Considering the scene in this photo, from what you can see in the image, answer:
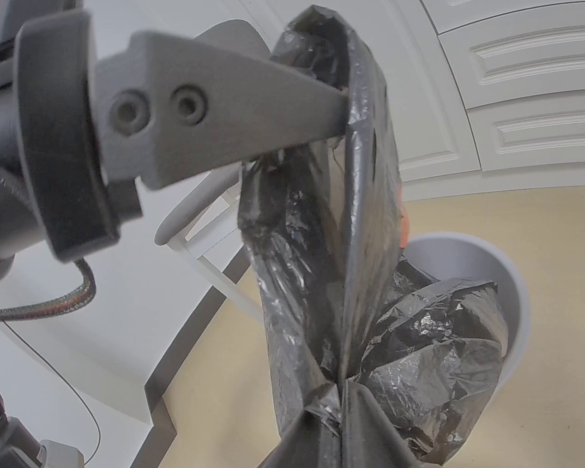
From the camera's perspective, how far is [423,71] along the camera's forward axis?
45.0 cm

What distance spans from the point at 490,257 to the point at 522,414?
0.27 m

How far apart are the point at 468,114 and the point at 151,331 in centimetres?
128.6

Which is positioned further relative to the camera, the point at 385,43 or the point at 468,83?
the point at 385,43

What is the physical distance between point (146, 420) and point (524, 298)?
100.8 cm

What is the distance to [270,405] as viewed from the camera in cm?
51.5

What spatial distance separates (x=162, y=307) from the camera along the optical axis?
92.7 cm

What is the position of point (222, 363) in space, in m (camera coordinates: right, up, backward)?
(-0.259, -0.443, -0.766)

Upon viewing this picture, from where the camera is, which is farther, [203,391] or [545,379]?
[203,391]

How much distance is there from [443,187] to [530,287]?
412 mm

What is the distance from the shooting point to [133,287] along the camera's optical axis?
34.04 inches

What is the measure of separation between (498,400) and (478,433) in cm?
6.3

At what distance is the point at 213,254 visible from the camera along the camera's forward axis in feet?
3.65

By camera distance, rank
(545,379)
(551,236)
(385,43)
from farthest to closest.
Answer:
(385,43) > (551,236) > (545,379)

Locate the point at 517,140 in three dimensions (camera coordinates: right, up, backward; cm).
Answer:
(52.2, 24.7, -40.3)

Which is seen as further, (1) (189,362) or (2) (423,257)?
(1) (189,362)

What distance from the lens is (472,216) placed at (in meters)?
0.54

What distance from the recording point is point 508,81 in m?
0.33

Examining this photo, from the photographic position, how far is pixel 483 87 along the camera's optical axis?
37.9 centimetres

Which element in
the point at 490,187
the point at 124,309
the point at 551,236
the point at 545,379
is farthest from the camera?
the point at 124,309

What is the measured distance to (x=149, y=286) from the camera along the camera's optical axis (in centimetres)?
90.6

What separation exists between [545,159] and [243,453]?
41.22 inches

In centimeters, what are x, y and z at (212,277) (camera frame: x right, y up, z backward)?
(-16.9, -8.7, -49.3)
